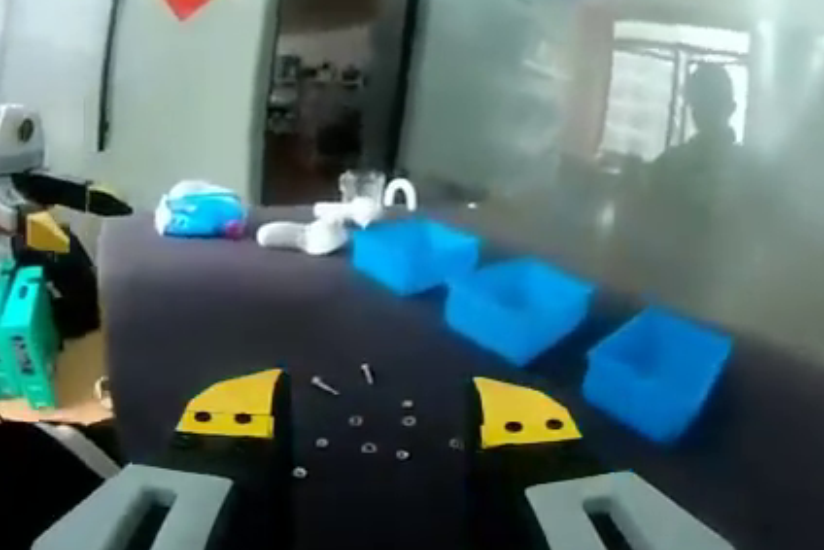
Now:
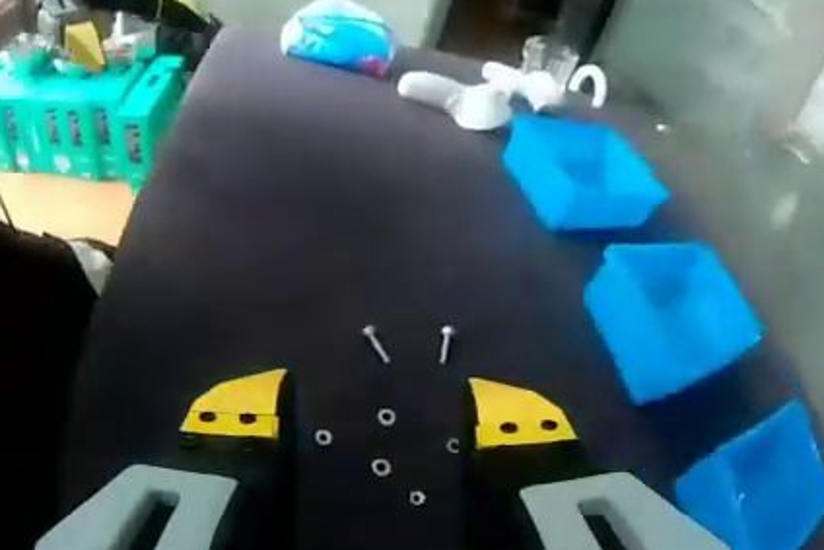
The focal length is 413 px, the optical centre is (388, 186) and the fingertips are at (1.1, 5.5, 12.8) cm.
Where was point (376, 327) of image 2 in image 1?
[320, 376]
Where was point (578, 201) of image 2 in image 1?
[417, 268]
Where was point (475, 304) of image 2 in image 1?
[374, 351]
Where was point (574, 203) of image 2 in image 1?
[415, 271]
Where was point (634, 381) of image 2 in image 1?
[513, 356]
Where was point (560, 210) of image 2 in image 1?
[407, 280]
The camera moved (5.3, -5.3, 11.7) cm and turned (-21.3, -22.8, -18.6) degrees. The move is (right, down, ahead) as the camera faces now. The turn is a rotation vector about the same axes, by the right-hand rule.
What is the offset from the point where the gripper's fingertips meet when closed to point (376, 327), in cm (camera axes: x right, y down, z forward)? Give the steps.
Match in image 1: (320, 376)
Lens distortion: too large to triangulate
Estimated depth ≈ 24.0 cm
Right of the camera ≈ -0.7 cm
Down from the camera ≈ 8.5 cm
Offset = (right, down, depth) - fingertips = (-0.7, 8.5, 24.0) - (1.1, 5.5, 12.8) = (-1.8, 3.0, 11.2) cm
Would closing now pinch that exact spot? no
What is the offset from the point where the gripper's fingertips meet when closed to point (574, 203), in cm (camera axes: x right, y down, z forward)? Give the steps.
Match in image 1: (415, 271)
Lens distortion: small
With the camera's turn undone = (415, 271) rotated by (21.3, 22.8, 18.6) degrees = (585, 151)
Disparity in y = 151 - 203 = -52 px
Pixels from centre = 151 - 186 = -35 px
Depth = (focal length * move down - pixels from centre * move ahead) / disparity = (413 * (-5.3) - (-35) * 11.7) / (-52) = (-2188.9 - (-409.5)) / (-52) = -1779.4 / (-52) = 34.2 cm
Right of the camera ≈ 16.6 cm
Down from the camera ≈ 1.4 cm
Offset = (right, down, depth) - fingertips = (16.6, 1.4, 34.2) - (1.1, 5.5, 12.8) = (15.5, -4.1, 21.4) cm
Would closing now pinch that exact spot? no
